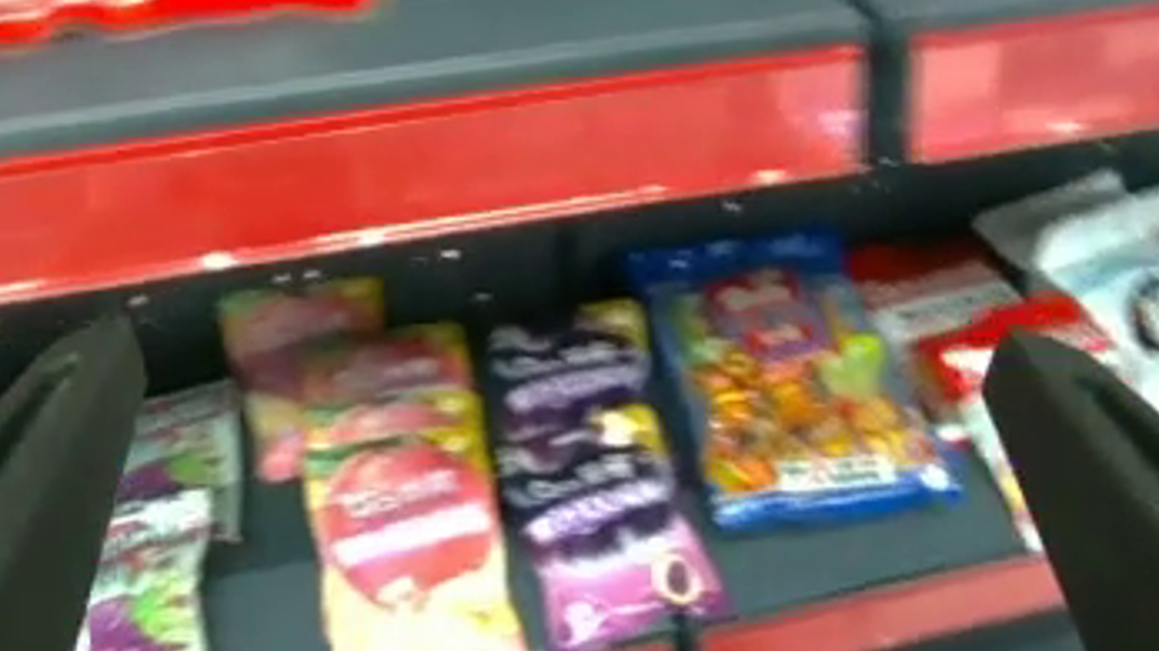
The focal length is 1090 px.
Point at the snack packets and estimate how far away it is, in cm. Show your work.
Position in the image: (572, 472)
Opposite edges: (502, 499), (668, 461)
Apparent size = sqrt((668 - 502)^2 + (499 - 461)^2) = 170 px
True size: about 11.1 cm
Depth = focal length * true size / apparent size = 1090 * 11.1 / 170 = 71.2 cm
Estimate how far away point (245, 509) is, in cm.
70.7
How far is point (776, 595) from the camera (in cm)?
67.0
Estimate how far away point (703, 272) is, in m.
0.786
